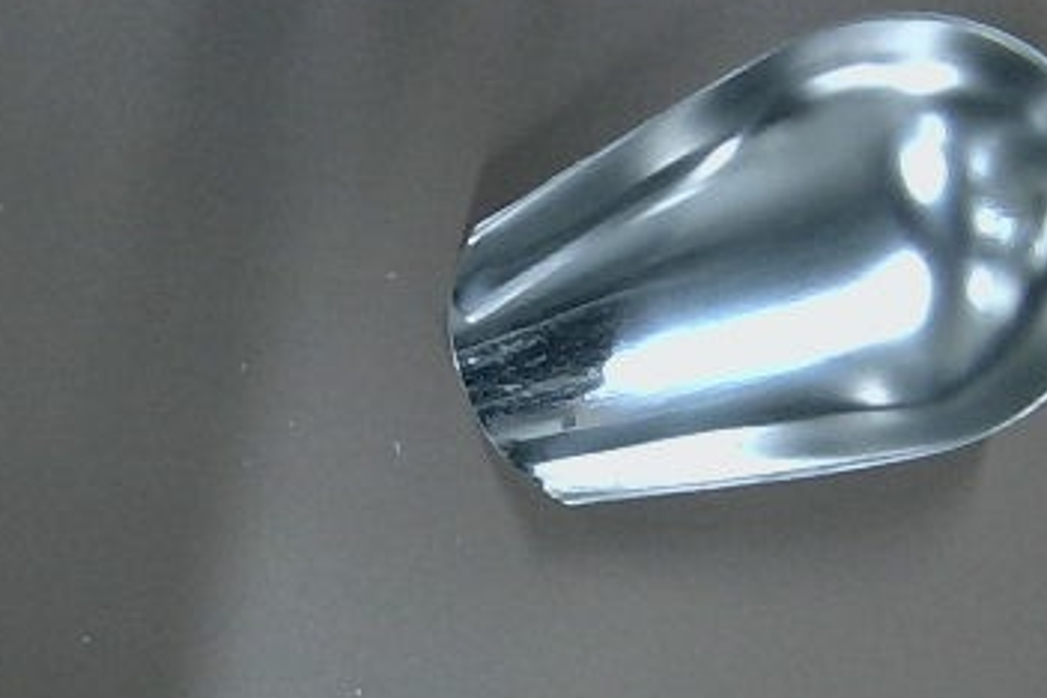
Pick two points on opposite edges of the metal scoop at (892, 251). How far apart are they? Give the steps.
True size ≈ 9.5 cm
Edge pixels: (852, 24), (928, 450)
Size in pixels = √((928 - 852)² + (450 - 24)²) = 433 px
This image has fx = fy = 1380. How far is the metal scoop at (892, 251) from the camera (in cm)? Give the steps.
Depth = focal length · true size / size in pixels = 1380 · 9.5 / 433 = 30.3 cm
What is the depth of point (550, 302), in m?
0.324
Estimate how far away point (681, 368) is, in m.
0.321
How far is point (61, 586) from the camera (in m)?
0.345
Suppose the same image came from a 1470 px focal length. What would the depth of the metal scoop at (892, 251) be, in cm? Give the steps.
Depth = focal length · true size / size in pixels = 1470 · 9.5 / 433 = 32.3 cm
